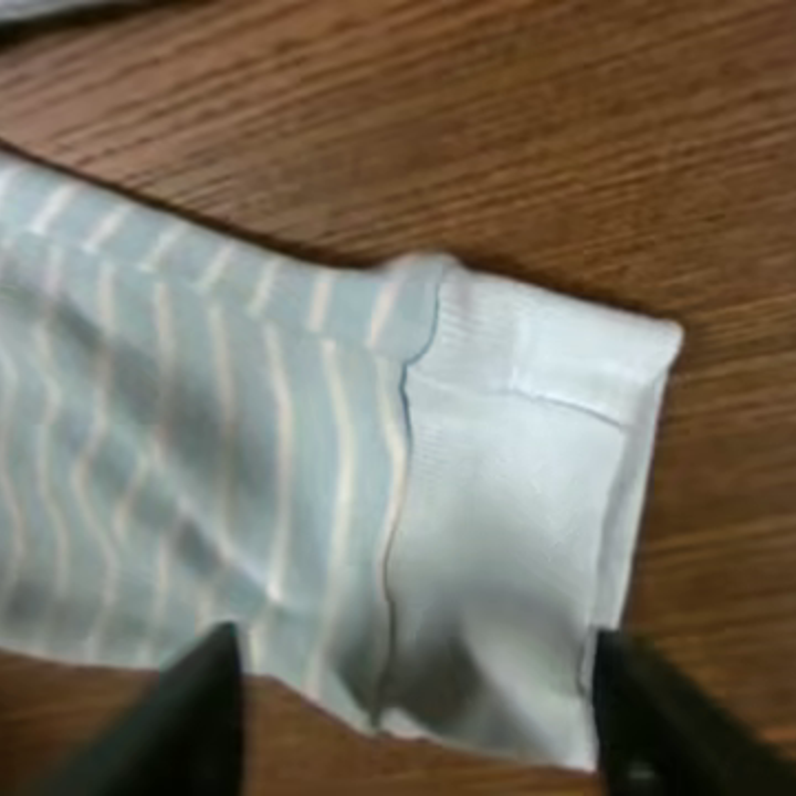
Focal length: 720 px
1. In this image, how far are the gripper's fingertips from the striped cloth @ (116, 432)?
roughly 7.3 centimetres
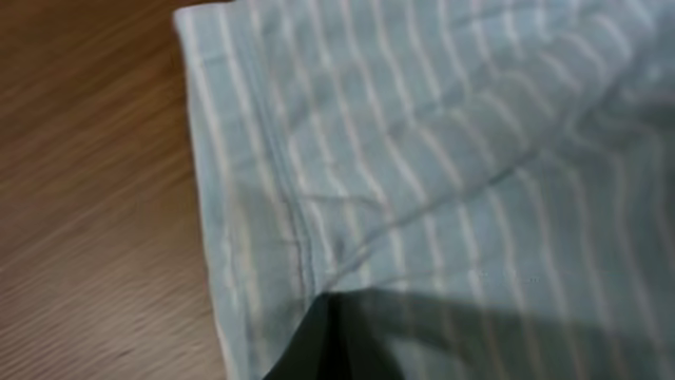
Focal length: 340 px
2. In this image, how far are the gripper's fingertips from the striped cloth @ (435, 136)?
roughly 6.3 centimetres
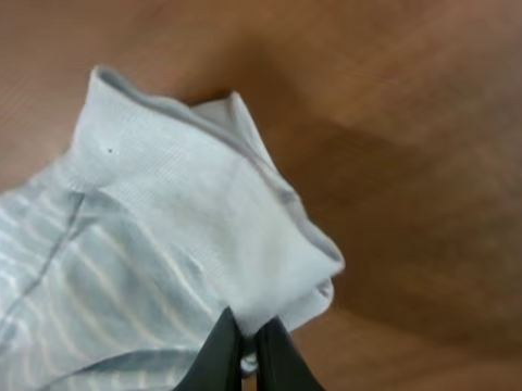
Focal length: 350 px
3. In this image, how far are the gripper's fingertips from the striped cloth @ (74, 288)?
roughly 7.3 centimetres
